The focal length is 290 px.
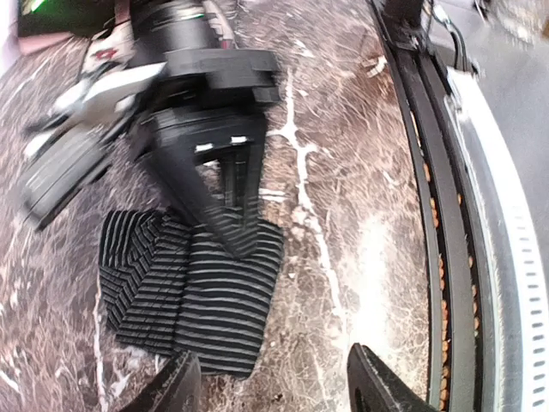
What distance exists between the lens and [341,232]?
20.6 centimetres

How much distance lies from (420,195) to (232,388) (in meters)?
0.20

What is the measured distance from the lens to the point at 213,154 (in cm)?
14.8

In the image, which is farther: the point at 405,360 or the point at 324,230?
the point at 324,230

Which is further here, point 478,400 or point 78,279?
point 78,279

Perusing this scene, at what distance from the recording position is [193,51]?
112 mm

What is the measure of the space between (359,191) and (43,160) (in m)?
0.21

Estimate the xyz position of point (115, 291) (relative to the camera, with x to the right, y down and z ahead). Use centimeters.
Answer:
(-10.3, 5.7, 17.6)

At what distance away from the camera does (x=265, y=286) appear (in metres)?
0.16

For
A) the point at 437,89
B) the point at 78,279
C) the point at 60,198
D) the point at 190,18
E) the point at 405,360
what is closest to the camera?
the point at 60,198

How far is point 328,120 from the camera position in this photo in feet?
0.86

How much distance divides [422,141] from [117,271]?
0.28 m

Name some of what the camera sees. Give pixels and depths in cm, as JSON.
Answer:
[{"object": "table", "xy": [280, 390], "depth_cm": 15.6}]

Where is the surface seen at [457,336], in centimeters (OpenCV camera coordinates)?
(13.3, 9.1, 16.3)

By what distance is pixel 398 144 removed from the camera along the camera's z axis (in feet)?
0.81

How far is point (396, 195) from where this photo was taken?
0.22 m

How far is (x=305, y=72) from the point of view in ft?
0.99

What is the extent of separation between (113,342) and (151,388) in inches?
5.46
